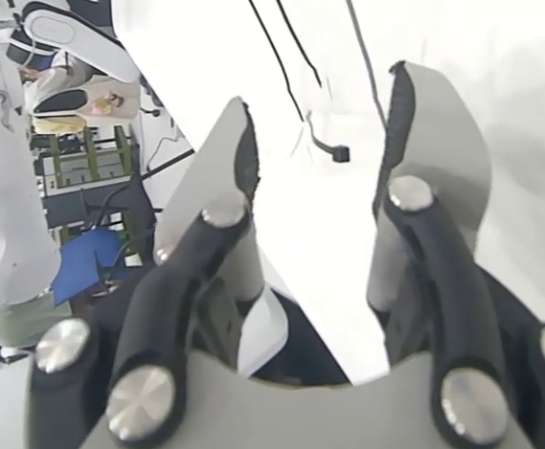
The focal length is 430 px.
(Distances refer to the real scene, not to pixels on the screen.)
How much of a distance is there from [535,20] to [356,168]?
0.351 ft

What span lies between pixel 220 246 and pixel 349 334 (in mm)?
169

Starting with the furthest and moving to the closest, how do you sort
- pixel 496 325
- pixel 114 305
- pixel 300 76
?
1. pixel 300 76
2. pixel 114 305
3. pixel 496 325

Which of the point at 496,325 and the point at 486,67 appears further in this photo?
the point at 486,67

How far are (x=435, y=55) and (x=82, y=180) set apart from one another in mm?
3308

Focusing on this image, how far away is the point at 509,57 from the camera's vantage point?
0.111 meters

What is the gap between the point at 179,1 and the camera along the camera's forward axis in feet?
1.335

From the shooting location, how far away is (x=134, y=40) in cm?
61.5

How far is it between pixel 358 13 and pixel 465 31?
0.055 meters

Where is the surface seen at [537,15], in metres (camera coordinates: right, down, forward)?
(0.074, -0.056, 0.098)

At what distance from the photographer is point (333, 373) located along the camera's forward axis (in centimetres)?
53.8

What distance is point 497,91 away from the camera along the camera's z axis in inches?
4.68

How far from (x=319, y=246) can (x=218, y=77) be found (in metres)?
0.174

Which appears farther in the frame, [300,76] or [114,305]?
[300,76]

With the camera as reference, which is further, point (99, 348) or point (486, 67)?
point (486, 67)

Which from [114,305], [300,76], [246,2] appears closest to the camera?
[114,305]

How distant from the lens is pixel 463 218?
85 mm

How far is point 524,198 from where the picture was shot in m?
0.123

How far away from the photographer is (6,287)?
0.789 metres

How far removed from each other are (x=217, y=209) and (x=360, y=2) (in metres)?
0.118

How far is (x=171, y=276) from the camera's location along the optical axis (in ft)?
0.271

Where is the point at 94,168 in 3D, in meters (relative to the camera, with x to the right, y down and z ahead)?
(-1.200, -0.436, 3.177)

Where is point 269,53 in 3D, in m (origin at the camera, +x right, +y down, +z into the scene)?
(-0.002, -0.102, 0.243)
